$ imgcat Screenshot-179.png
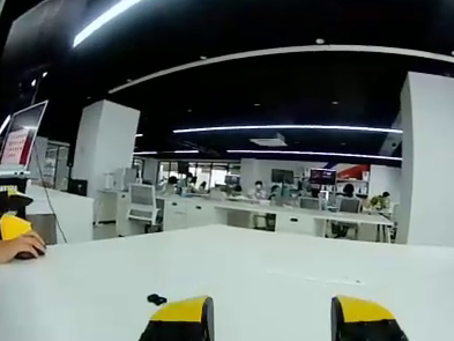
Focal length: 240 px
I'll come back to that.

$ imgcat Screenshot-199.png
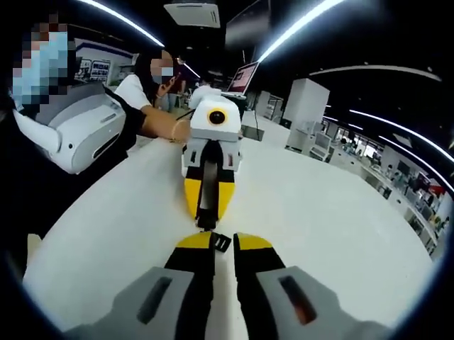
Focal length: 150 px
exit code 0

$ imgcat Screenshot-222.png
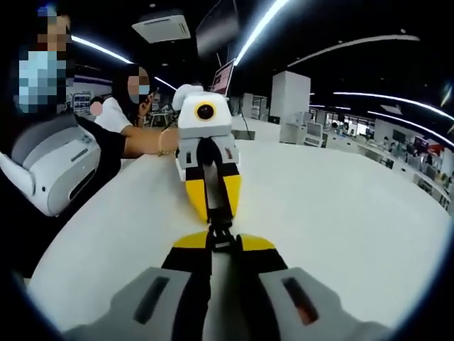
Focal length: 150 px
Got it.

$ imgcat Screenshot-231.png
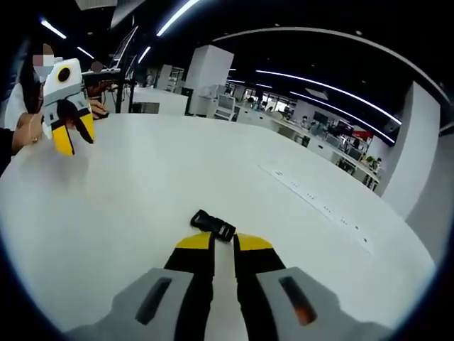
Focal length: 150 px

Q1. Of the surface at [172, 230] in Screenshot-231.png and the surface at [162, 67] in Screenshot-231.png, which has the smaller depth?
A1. the surface at [172, 230] in Screenshot-231.png

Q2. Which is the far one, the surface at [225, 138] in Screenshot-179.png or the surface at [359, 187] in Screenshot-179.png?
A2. the surface at [225, 138] in Screenshot-179.png

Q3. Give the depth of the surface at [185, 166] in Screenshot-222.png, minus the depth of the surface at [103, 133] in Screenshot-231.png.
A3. -0.08 meters

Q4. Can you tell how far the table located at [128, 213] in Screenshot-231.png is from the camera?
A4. 0.12 meters

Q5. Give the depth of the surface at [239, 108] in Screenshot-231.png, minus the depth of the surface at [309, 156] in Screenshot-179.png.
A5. -1.65 meters

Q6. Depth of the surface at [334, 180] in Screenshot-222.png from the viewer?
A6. 0.27 meters

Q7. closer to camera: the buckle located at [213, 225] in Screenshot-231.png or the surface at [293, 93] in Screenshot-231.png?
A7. the buckle located at [213, 225] in Screenshot-231.png

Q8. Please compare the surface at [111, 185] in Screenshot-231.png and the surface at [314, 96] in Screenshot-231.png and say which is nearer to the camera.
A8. the surface at [111, 185] in Screenshot-231.png

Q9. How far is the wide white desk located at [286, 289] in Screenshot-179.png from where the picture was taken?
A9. 0.41 meters

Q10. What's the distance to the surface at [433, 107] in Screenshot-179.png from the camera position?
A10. 2.17 meters

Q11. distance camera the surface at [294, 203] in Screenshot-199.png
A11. 0.26 meters

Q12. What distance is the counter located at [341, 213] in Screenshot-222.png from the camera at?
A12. 0.16 meters

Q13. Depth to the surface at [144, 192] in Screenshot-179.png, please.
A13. 3.42 meters

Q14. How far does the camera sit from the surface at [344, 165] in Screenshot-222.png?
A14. 0.40 meters

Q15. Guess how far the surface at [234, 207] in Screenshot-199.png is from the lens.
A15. 0.21 meters

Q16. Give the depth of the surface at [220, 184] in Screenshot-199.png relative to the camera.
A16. 0.19 meters

